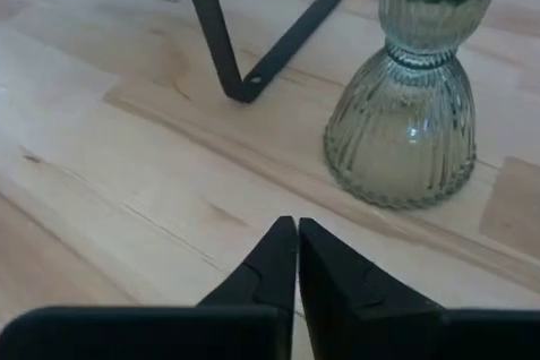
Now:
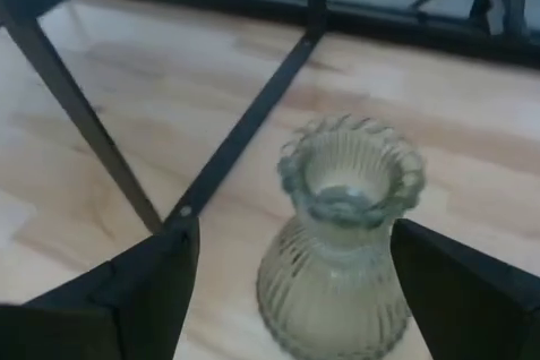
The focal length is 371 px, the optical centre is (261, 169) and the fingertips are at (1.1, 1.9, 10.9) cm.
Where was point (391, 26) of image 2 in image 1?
out of view
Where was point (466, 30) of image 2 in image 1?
out of view
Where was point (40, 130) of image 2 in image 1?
[121, 17]
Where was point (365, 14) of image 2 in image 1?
out of view
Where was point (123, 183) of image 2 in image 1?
[212, 33]
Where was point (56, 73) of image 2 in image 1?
out of view
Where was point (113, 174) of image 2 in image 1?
[203, 23]
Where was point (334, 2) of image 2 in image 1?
out of view
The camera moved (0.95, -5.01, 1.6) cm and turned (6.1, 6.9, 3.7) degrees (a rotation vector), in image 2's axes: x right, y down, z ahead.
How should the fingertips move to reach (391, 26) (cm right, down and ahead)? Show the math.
In image 1: out of view, so can't triangulate
Estimated depth ~ 27.9 cm
Right of the camera = (x - centre x) * depth / focal length = (391 - 261) * 27.9 / 371 = 9.8 cm
Down from the camera = (y - centre y) * depth / focal length = (26 - 169) * 27.9 / 371 = -10.8 cm
Offset = (right, down, depth) - fingertips = (9.8, -10.8, 27.9) - (1.1, 1.9, 10.9) = (8.7, -12.7, 17.0) cm
Is that point where the fingertips would close? no
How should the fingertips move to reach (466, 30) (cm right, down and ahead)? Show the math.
In image 1: out of view, so can't triangulate
Estimated depth ~ 26.0 cm
Right of the camera ~ 14.6 cm
Down from the camera ~ -9.9 cm
Offset = (right, down, depth) - fingertips = (14.6, -9.9, 26.0) - (1.1, 1.9, 10.9) = (13.5, -11.8, 15.1) cm
Is that point where the fingertips would close? no
